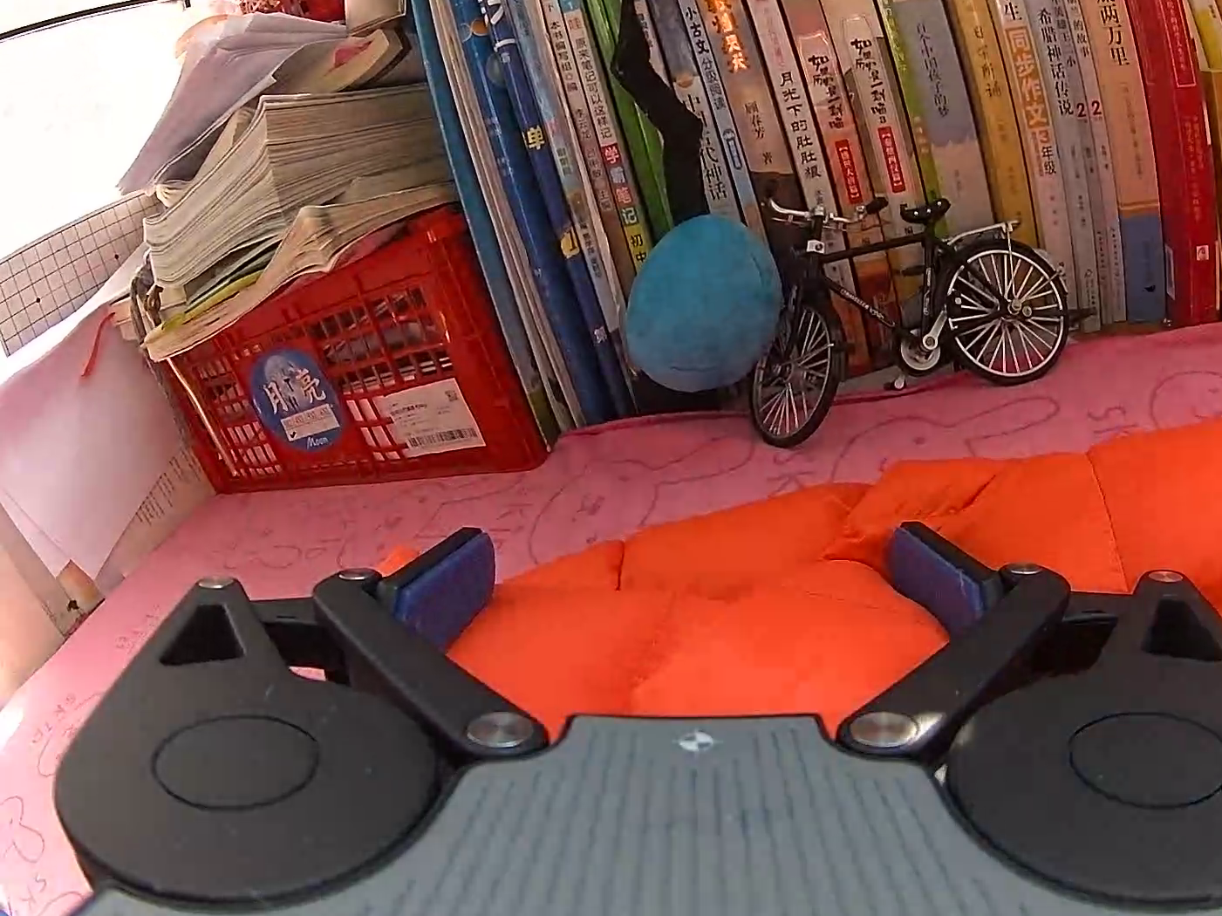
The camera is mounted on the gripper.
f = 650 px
d(the model bicycle at pixel (991,298), the red crate at pixel (365,346)): 13 in
viewer distance to the model bicycle at pixel (991,298): 11 in
the red crate at pixel (365,346) z-depth: 13 in
